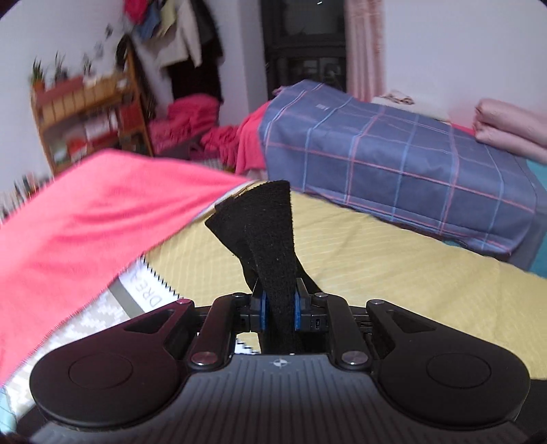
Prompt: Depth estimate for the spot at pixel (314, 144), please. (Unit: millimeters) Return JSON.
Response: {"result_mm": 841}

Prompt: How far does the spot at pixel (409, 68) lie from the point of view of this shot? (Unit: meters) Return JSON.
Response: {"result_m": 1.028}

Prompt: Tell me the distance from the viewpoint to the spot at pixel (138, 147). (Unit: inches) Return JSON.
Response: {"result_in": 59.6}

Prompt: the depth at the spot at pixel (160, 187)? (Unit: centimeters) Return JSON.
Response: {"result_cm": 48.0}

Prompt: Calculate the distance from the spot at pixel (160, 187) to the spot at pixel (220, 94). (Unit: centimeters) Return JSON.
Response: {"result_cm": 169.2}

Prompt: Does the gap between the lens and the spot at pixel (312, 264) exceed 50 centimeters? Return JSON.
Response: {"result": false}

